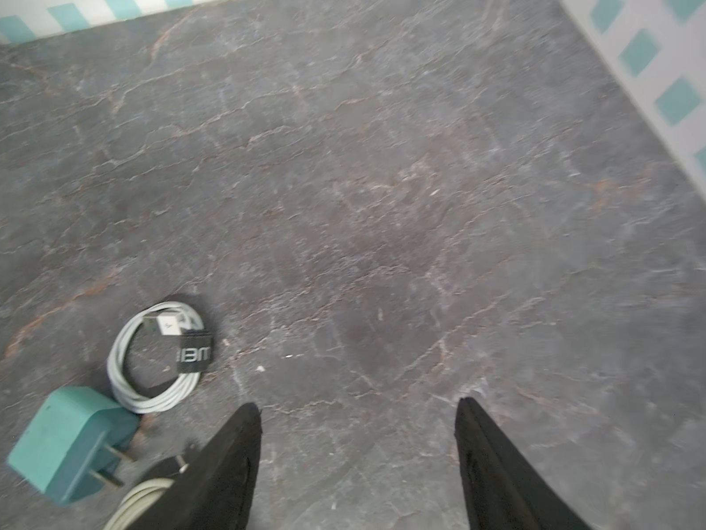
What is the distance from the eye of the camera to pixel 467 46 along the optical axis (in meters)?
0.28

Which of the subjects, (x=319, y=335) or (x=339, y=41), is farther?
(x=339, y=41)

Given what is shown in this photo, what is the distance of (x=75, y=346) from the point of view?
207mm

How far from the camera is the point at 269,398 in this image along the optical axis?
19.2 cm

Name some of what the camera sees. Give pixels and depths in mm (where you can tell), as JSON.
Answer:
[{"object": "adapter", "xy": [66, 436], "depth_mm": 165}, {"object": "cable", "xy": [140, 367]}]

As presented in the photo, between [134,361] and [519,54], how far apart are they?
15.76 inches

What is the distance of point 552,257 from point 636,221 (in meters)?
0.07

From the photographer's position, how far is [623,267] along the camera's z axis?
0.21 meters

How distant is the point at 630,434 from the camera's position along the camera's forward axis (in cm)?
17.9

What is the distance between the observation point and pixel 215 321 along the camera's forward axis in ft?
0.68

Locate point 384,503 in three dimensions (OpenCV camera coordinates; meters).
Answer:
(0.018, 0.127, 0.173)

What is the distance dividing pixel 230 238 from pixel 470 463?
0.20 m

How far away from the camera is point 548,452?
177mm

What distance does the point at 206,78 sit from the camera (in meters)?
0.28

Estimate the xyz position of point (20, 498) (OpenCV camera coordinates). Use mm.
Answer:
(-199, 130, 181)

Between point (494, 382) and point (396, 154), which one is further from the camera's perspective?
point (396, 154)

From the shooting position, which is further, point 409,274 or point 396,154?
point 396,154

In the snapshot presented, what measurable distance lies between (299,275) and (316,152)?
102 millimetres
